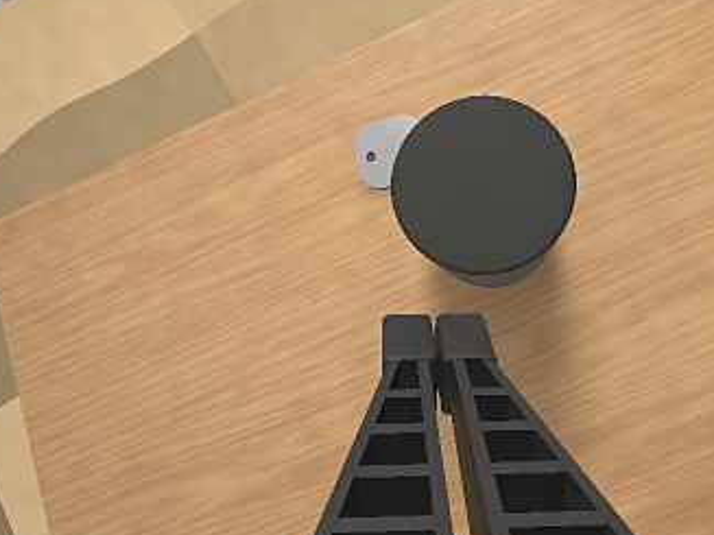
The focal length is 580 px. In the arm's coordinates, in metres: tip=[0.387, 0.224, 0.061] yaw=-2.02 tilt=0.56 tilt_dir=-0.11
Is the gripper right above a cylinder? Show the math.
Cylinder: at (483, 188)
Going straight down, the gripper lands at: (465, 329)
Gap right in the picture ≈ 0.011 m
Gap up in the picture ≈ 0.037 m
Picture right, in the arm's axes = (cos(yaw), sin(yaw)) = (cos(-2.02), sin(-2.02)) = (-0.434, -0.901)
Picture up, in the arm's axes = (-sin(yaw), cos(yaw)) = (0.901, -0.434)
Move = gap right * picture right + gap up * picture up = 0.011 * (-0.434, -0.901) + 0.037 * (0.901, -0.434) = (0.029, -0.026) m
Goal = tip + move = (0.387, 0.224) + (0.029, -0.026) = (0.416, 0.198) m
Length of the move = sqrt(0.029^2 + (-0.026)^2) = 0.039 m
Lined up (within 0.02 m)? 0.039 >= 0.02, so no
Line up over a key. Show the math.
Key: at (383, 147)
Going straight down, the gripper lands at: (465, 329)
Gap right in the picture ≈ -0.030 m
Gap up in the picture ≈ 0.071 m
Picture right, in the arm's axes = (cos(yaw), sin(yaw)) = (cos(-2.02), sin(-2.02)) = (-0.434, -0.901)
Picture up, in the arm's axes = (-sin(yaw), cos(yaw)) = (0.901, -0.434)
Move = gap right * picture right + gap up * picture up = -0.030 * (-0.434, -0.901) + 0.071 * (0.901, -0.434) = (0.077, -0.004) m
Goal = tip + move = (0.387, 0.224) + (0.077, -0.004) = (0.464, 0.220) m
Length of the move = sqrt(0.077^2 + (-0.004)^2) = 0.077 m
Lined up to begin with (within 0.02 m)? 0.077 >= 0.02, so no
